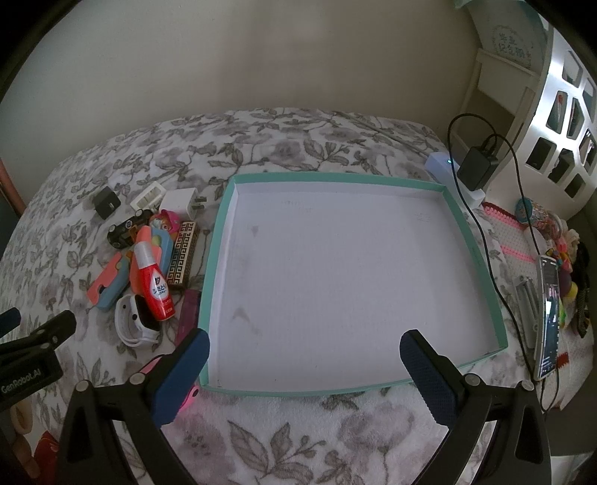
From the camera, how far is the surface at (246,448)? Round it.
Roughly 14 centimeters
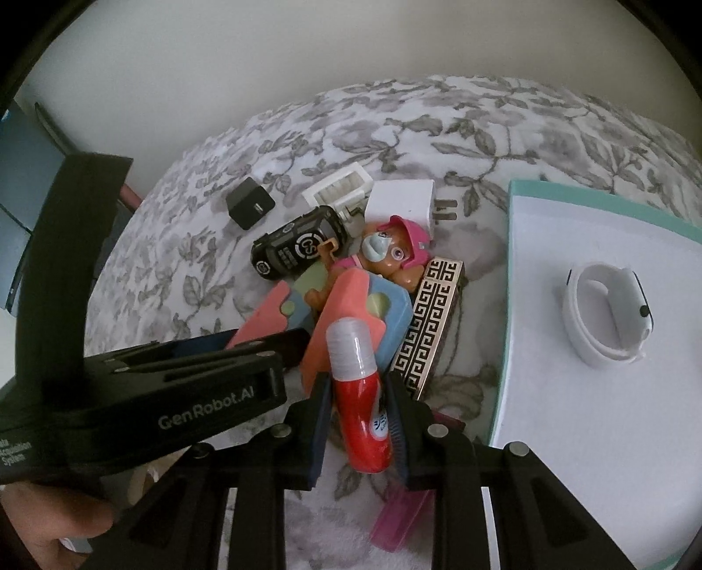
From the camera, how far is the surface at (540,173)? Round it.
Roughly 16 centimeters
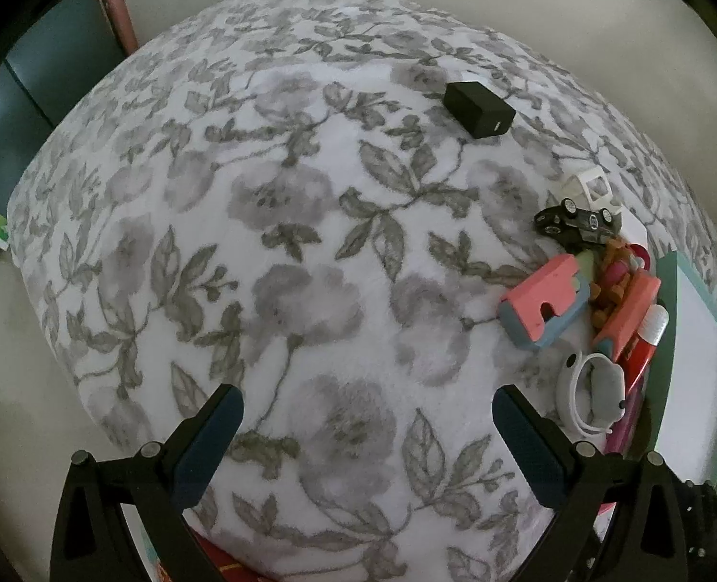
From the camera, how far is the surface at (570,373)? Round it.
Roughly 14 centimeters
